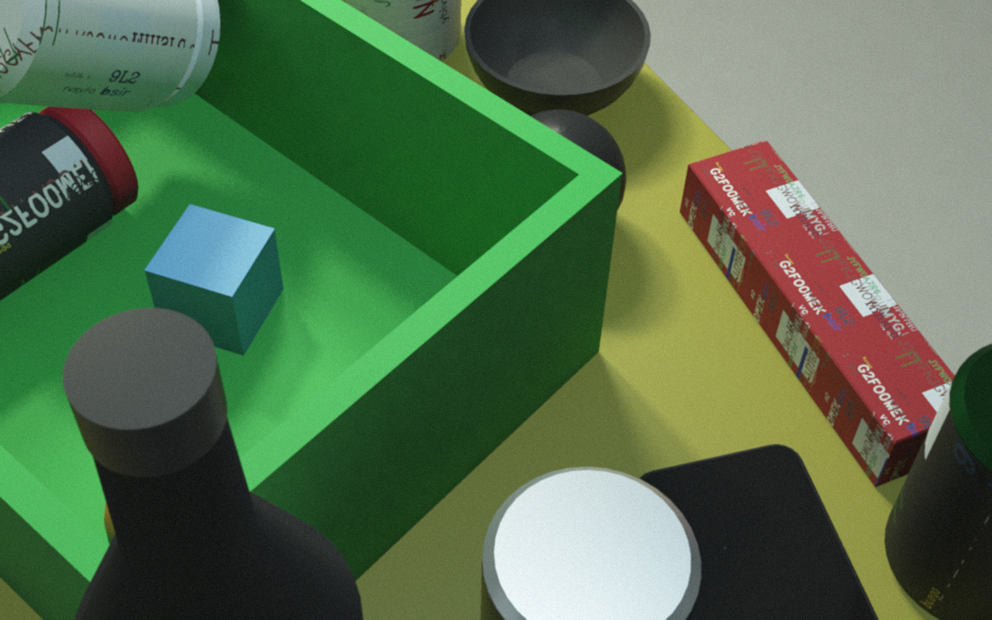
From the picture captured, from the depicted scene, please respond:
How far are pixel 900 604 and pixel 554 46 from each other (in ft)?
1.208

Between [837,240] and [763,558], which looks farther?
[837,240]

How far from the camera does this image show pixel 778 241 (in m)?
0.656

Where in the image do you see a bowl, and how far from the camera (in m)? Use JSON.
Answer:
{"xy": [557, 51], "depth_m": 0.787}

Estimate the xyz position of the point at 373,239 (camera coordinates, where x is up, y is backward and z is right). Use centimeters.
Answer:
(3.6, -69.7, -6.2)

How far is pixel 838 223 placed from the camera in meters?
1.693

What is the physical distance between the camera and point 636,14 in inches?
29.69

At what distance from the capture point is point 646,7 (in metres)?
1.945

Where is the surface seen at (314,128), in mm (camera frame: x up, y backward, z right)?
(91, -692, -91)

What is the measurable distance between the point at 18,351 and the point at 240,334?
106mm

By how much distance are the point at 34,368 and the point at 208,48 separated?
0.170 metres

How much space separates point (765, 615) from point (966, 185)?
1298 millimetres

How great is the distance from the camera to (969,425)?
50.3 cm

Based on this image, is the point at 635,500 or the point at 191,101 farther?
the point at 191,101

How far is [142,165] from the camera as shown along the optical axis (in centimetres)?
72.6

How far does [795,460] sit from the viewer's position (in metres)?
0.613

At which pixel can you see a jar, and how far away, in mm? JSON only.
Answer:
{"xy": [56, 188], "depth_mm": 640}

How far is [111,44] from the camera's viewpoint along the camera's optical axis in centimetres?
60.6

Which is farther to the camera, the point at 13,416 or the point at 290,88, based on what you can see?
the point at 290,88
